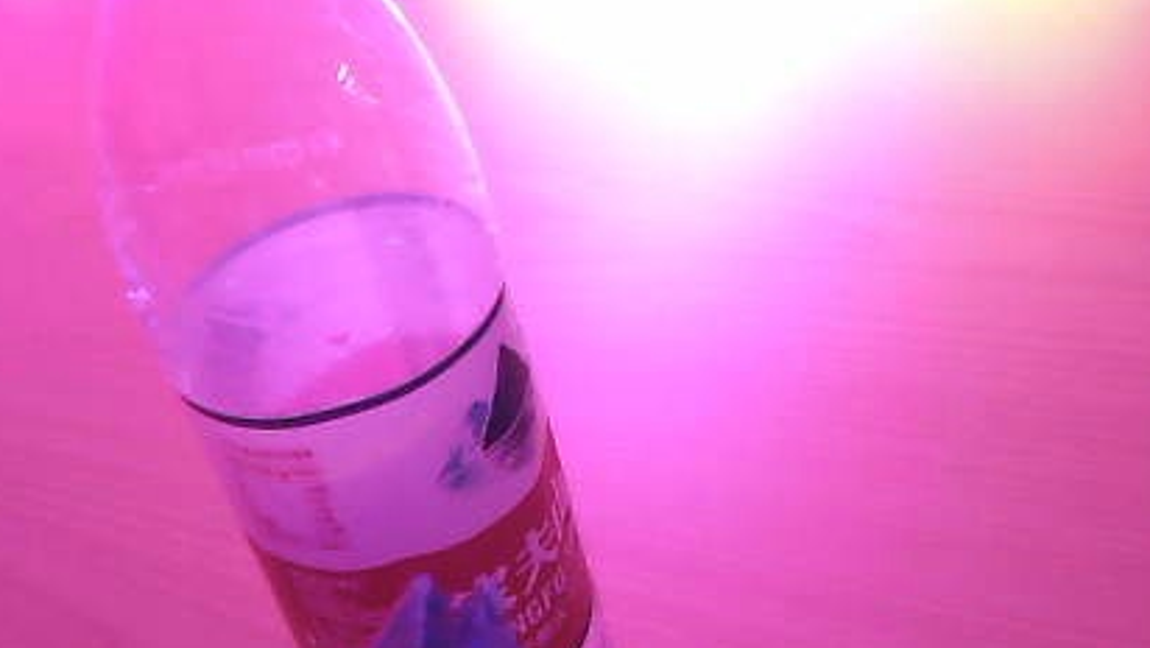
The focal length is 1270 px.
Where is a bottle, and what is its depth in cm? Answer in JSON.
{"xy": [297, 219], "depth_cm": 20.0}
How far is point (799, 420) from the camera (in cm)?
37.2
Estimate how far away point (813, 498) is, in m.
0.35
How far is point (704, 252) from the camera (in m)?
0.45
